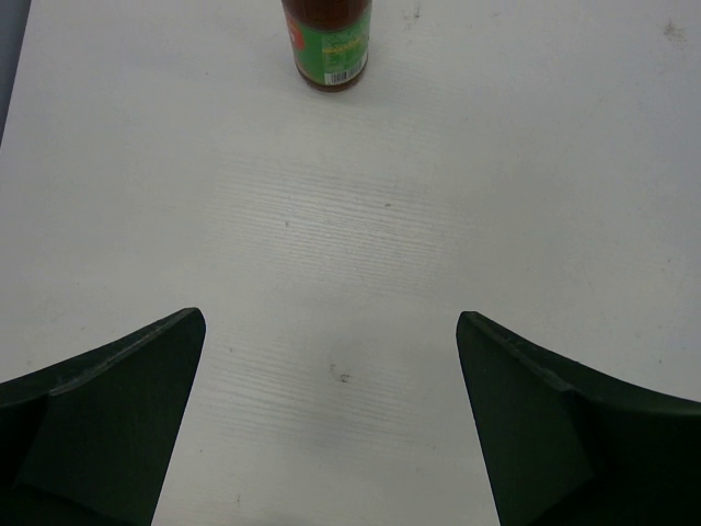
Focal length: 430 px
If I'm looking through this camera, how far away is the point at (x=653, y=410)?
6.0 centimeters.
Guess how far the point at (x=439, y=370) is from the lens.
30.8 centimeters.
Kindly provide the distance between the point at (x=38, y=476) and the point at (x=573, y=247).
32.8 centimeters.
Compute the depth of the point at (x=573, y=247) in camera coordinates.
31.1 centimeters.
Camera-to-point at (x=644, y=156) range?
31.3 centimeters.
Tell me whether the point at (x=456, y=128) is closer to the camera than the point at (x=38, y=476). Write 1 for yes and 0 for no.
0
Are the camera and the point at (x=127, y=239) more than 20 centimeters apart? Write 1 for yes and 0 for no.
1
